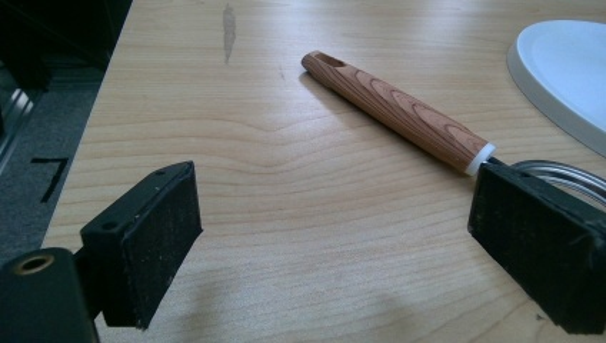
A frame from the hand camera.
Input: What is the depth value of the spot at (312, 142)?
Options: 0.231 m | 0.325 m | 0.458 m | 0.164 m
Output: 0.164 m
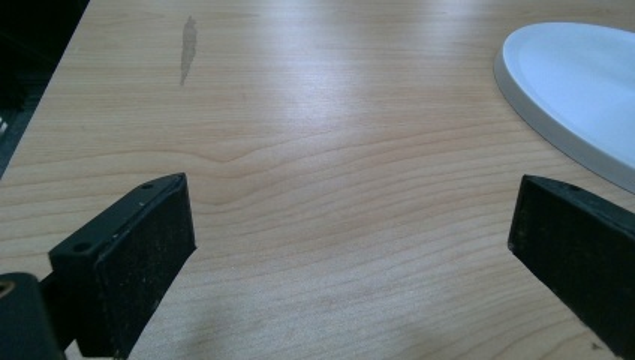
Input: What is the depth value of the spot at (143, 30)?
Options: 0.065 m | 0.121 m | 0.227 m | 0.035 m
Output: 0.227 m
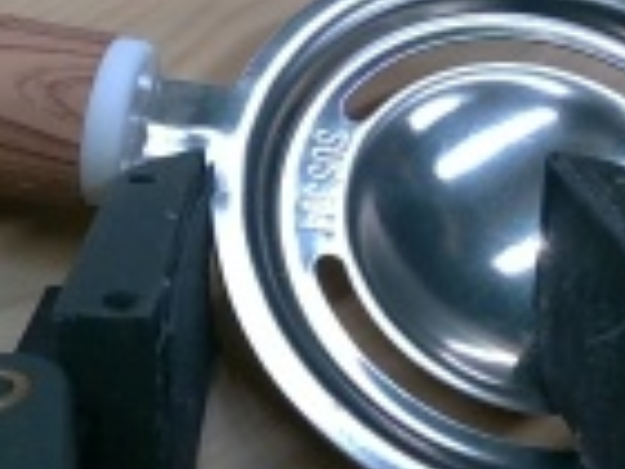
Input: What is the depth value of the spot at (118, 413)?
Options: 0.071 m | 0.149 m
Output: 0.071 m
